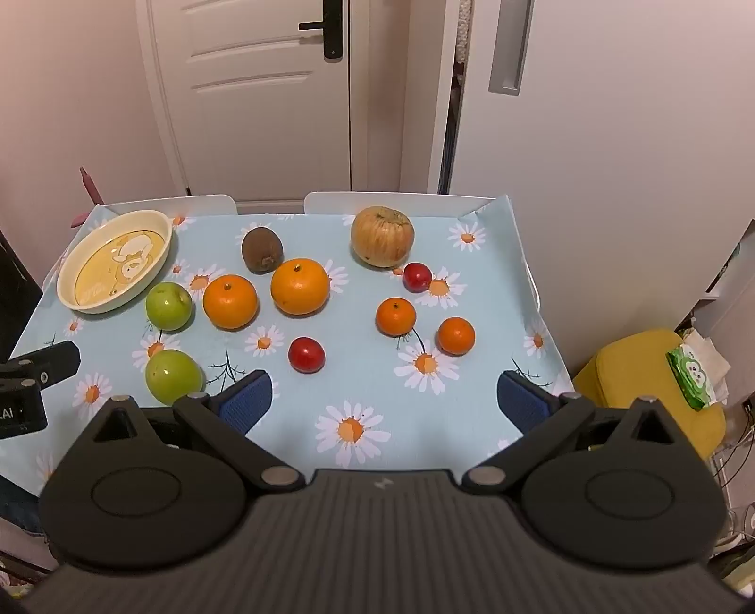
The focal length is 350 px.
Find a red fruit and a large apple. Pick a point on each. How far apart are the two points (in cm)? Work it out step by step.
Red fruit: pixel (305, 353), depth ≈ 30.3 cm
Large apple: pixel (169, 303), depth ≈ 31.2 cm
Gap in the image plane ≈ 15.5 cm
Depth gap = 31.2 - 30.3 = 0.9 cm
Straight-line distance = √(gap in the image plane² + depth gap²) = √(15.5² + 0.9²) = 15.5 cm
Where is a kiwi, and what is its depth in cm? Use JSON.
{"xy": [260, 246], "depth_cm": 38.9}
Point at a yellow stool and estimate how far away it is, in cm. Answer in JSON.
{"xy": [630, 367], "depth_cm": 67.6}
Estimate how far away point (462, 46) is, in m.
0.38
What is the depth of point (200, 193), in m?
1.41
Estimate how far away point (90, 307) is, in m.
0.31
